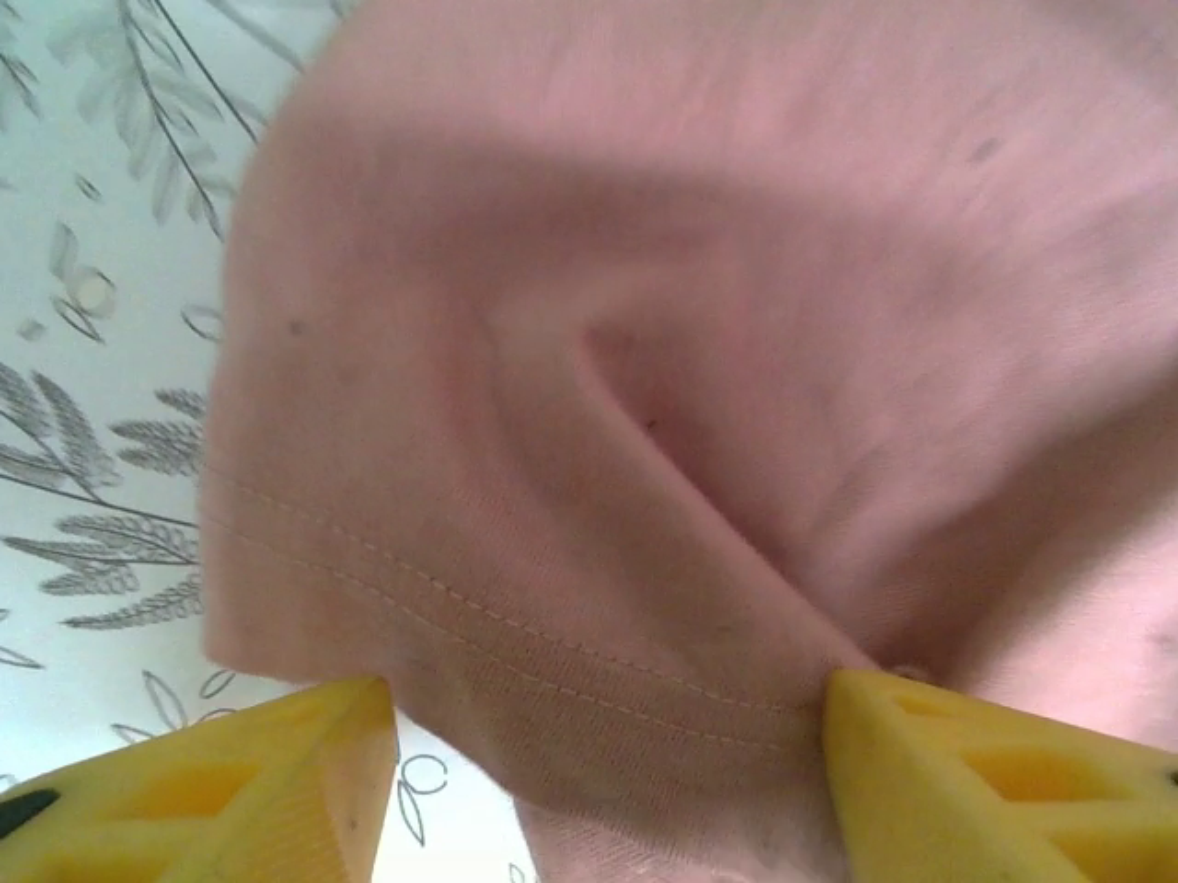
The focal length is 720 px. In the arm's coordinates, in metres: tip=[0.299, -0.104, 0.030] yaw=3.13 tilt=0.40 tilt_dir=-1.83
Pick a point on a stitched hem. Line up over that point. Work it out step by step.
Stitched hem: at (554, 644)
Spot straight below the gripper: (607, 700)
Error right in the picture ≈ -0.007 m
Error up in the picture ≈ 0.008 m
Picture right, in the arm's axes = (cos(yaw), sin(yaw)) = (cos(3.13), sin(3.13)) = (-1.000, 0.012)
Picture up, in the arm's axes = (-sin(yaw), cos(yaw)) = (-0.012, -1.000)
Move = error right * picture right + error up * picture up = -0.007 * (-1.000, 0.012) + 0.008 * (-0.012, -1.000) = (0.007, -0.008) m
Target = tip + move = (0.299, -0.104) + (0.007, -0.008) = (0.306, -0.112) m
Length of the move = sqrt(0.007^2 + (-0.008)^2) = 0.011 m
Lined up before the move (within 0.02 m)? 0.011 < 0.02, so yes
